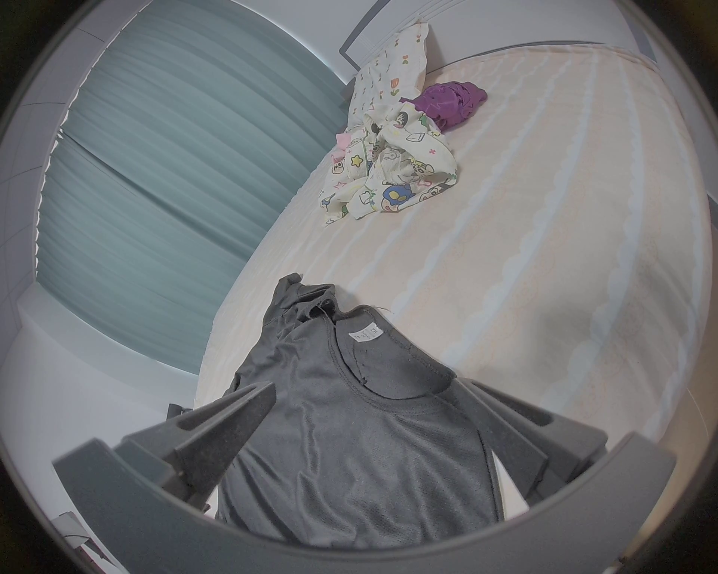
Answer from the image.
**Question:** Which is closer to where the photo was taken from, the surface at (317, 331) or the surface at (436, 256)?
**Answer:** The surface at (436, 256).

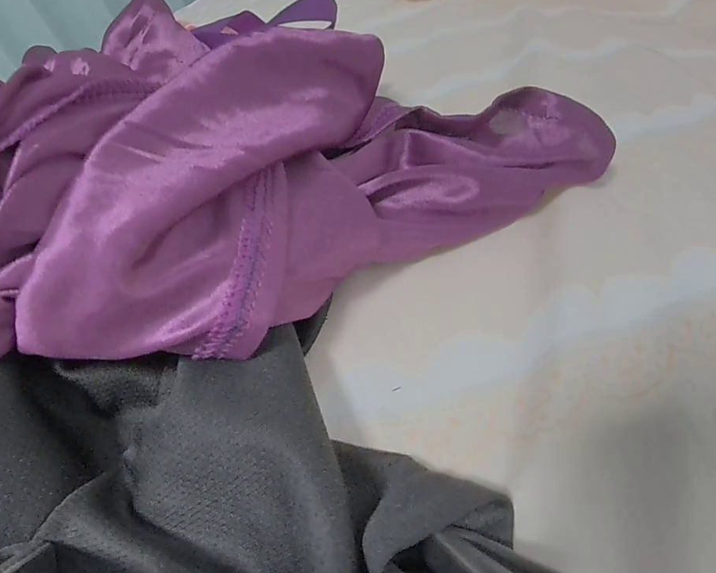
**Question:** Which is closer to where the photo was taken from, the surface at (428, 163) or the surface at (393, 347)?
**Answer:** The surface at (393, 347).

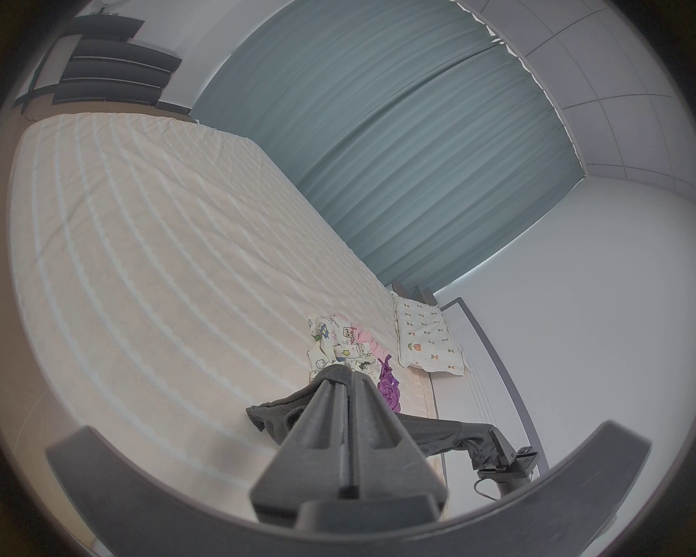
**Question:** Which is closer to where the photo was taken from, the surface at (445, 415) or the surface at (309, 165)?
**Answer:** The surface at (445, 415).

